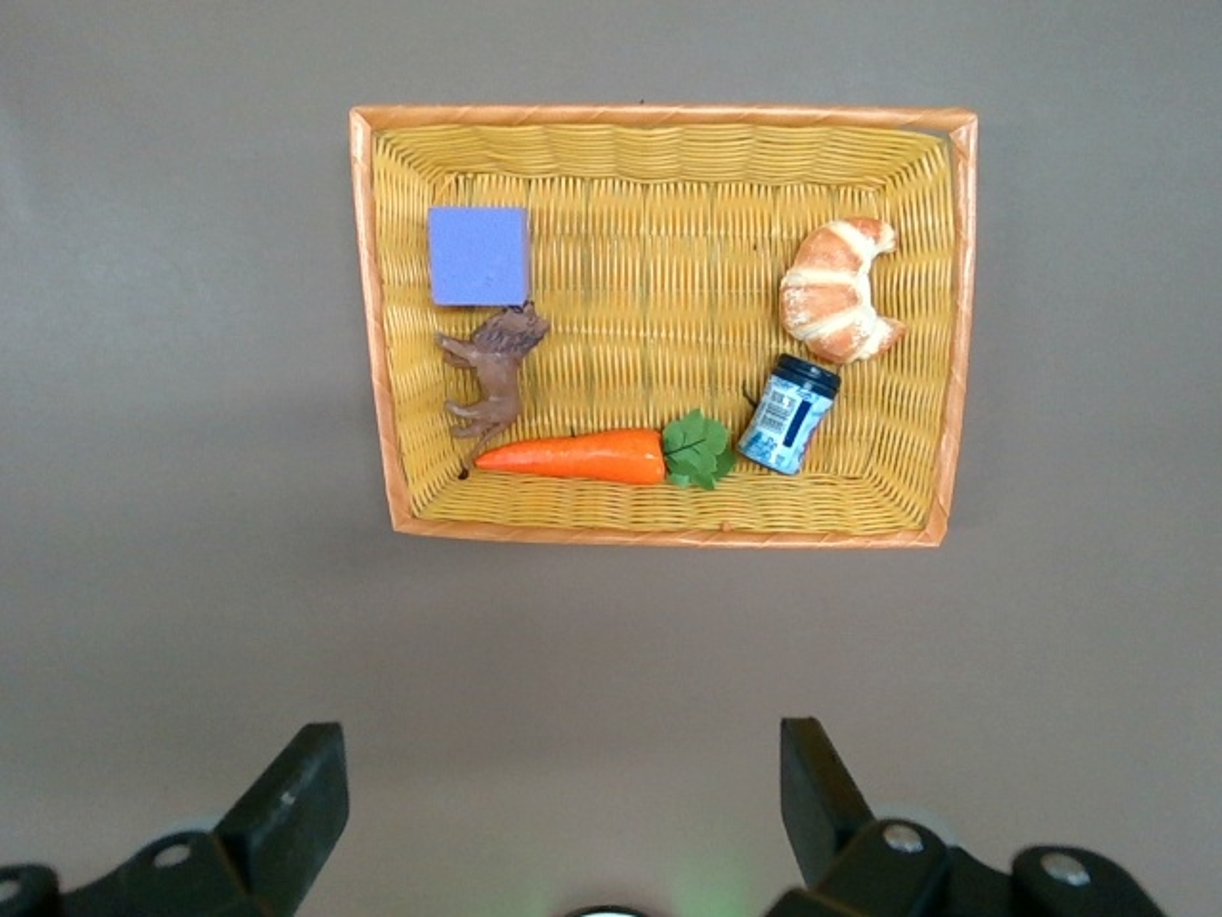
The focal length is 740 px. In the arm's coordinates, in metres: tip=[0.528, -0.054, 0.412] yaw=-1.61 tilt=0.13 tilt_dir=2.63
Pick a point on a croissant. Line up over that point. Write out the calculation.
Croissant: at (829, 314)
Going straight down, the gripper lands at: (627, 416)
Gap right in the image ≈ 0.137 m
Gap up in the image ≈ 0.076 m
Image right, in the arm's axes = (cos(yaw), sin(yaw)) = (cos(-1.61), sin(-1.61)) = (-0.039, -0.999)
Image up, in the arm's axes = (-sin(yaw), cos(yaw)) = (0.999, -0.039)
Move = gap right × image right + gap up × image up = 0.137 × (-0.039, -0.999) + 0.076 × (0.999, -0.039) = (0.071, -0.140) m
Goal = tip + move = (0.528, -0.054) + (0.071, -0.140) = (0.599, -0.194) m
Distance to move = √(0.071² + (-0.140)²) = 0.157 m
Lined up already (within 0.02 m)? 0.157 ≥ 0.02, so no
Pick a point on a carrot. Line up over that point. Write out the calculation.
Carrot: at (625, 457)
Going straight down, the gripper lands at: (627, 416)
Gap right in the image ≈ 0.000 m
Gap up in the image ≈ -0.025 m
Image right, in the arm's axes = (cos(yaw), sin(yaw)) = (cos(-1.61), sin(-1.61)) = (-0.039, -0.999)
Image up, in the arm's axes = (-sin(yaw), cos(yaw)) = (0.999, -0.039)
Move = gap right × image right + gap up × image up = 0.000 × (-0.039, -0.999) + (-0.025) × (0.999, -0.039) = (-0.025, 0.001) m
Goal = tip + move = (0.528, -0.054) + (-0.025, 0.001) = (0.503, -0.053) m
Distance to move = √((-0.025)² + 0.001²) = 0.025 m
Lined up already (within 0.02 m)? 0.025 ≥ 0.02, so no
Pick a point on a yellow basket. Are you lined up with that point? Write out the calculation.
Yellow basket: at (673, 214)
Going straight down, the gripper lands at: (627, 416)
Gap right in the image ≈ 0.033 m
Gap up in the image ≈ 0.144 m
Image right, in the arm's axes = (cos(yaw), sin(yaw)) = (cos(-1.61), sin(-1.61)) = (-0.039, -0.999)
Image up, in the arm's axes = (-sin(yaw), cos(yaw)) = (0.999, -0.039)
Move = gap right × image right + gap up × image up = 0.033 × (-0.039, -0.999) + 0.144 × (0.999, -0.039) = (0.143, -0.039) m
Goal = tip + move = (0.528, -0.054) + (0.143, -0.039) = (0.671, -0.093) m
Distance to move = √(0.143² + (-0.039)²) = 0.148 m
Lined up (within 0.02 m)? 0.148 ≥ 0.02, so no
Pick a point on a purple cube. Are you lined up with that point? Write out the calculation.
Purple cube: at (478, 243)
Going straight down, the gripper lands at: (627, 416)
Gap right in the image ≈ -0.091 m
Gap up in the image ≈ 0.123 m
Image right, in the arm's axes = (cos(yaw), sin(yaw)) = (cos(-1.61), sin(-1.61)) = (-0.039, -0.999)
Image up, in the arm's axes = (-sin(yaw), cos(yaw)) = (0.999, -0.039)
Move = gap right × image right + gap up × image up = -0.091 × (-0.039, -0.999) + 0.123 × (0.999, -0.039) = (0.126, 0.086) m
Goal = tip + move = (0.528, -0.054) + (0.126, 0.086) = (0.654, 0.032) m
Distance to move = √(0.126² + 0.086²) = 0.153 m
Lined up (within 0.02 m)? 0.153 ≥ 0.02, so no
